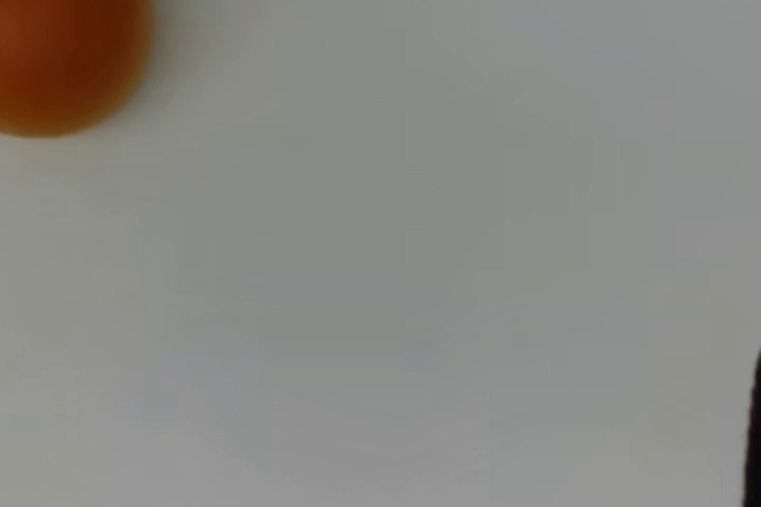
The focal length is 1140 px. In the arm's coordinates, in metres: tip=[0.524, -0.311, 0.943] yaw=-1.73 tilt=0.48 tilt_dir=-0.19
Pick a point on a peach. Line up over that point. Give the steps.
Peach: pixel (27, 14)
Spot straight below the gripper: (287, 299)
Error right in the picture ≈ -0.067 m
Error up in the picture ≈ 0.076 m
Picture right, in the arm's axes = (cos(yaw), sin(yaw)) = (cos(-1.73), sin(-1.73)) = (-0.159, -0.987)
Picture up, in the arm's axes = (-sin(yaw), cos(yaw)) = (0.987, -0.159)
Move = error right * picture right + error up * picture up = -0.067 * (-0.159, -0.987) + 0.076 * (0.987, -0.159) = (0.086, 0.054) m
Target = tip + move = (0.524, -0.311) + (0.086, 0.054) = (0.610, -0.257) m
Distance to move = sqrt(0.086^2 + 0.054^2) = 0.102 m
Lined up before the move (within 0.02 m)? 0.102 >= 0.02, so no
